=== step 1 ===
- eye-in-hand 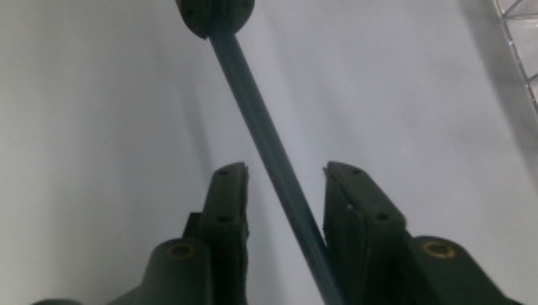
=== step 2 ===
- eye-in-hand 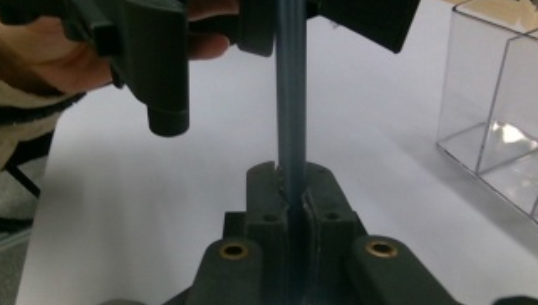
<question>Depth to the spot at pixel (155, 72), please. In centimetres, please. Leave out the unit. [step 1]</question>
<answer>19.2</answer>
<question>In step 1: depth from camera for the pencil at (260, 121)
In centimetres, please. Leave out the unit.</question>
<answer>10.3</answer>
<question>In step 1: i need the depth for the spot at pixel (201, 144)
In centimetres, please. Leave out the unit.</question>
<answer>18.1</answer>
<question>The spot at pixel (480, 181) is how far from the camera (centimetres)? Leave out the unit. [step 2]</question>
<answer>24.2</answer>
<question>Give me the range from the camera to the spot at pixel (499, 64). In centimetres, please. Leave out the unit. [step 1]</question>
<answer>20.9</answer>
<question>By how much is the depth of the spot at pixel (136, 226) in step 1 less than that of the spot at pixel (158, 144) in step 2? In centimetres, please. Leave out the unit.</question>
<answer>18.1</answer>
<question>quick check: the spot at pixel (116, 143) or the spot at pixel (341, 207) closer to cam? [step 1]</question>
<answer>spot at pixel (341, 207)</answer>
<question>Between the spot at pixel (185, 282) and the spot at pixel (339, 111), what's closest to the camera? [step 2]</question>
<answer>spot at pixel (185, 282)</answer>
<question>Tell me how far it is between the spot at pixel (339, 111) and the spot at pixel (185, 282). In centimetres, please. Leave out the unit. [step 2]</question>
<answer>20.0</answer>
